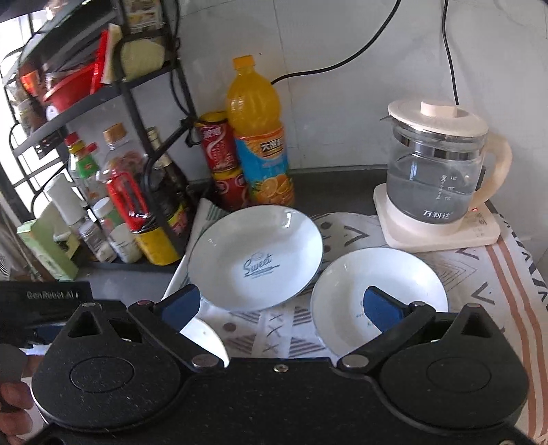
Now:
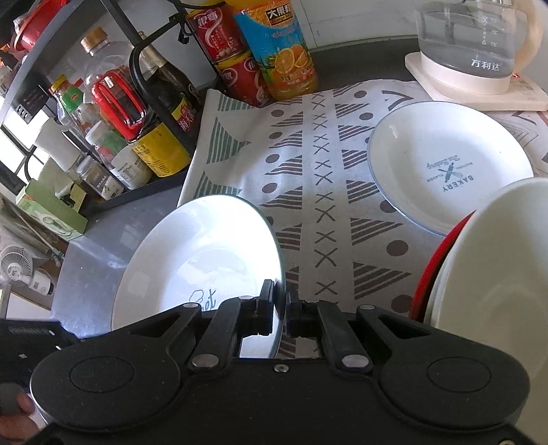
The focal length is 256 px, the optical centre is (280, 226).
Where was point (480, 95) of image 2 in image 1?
[428, 237]
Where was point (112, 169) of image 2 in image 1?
[112, 243]
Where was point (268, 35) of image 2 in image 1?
[259, 164]
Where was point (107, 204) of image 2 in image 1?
[100, 265]
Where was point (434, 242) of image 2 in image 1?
hidden
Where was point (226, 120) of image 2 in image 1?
[211, 230]
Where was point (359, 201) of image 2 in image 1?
[301, 325]
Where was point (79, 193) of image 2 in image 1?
[75, 243]
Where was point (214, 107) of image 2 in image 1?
[203, 216]
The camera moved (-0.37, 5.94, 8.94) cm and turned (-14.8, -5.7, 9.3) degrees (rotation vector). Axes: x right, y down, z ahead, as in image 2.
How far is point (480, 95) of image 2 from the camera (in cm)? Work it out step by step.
Same point in image 1: (428, 237)
Lens distortion: too large to triangulate
Depth by eye ~ 21.2 cm
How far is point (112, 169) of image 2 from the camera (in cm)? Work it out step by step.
Same point in image 1: (112, 243)
Lens distortion: too large to triangulate
Depth by eye ~ 33.6 cm
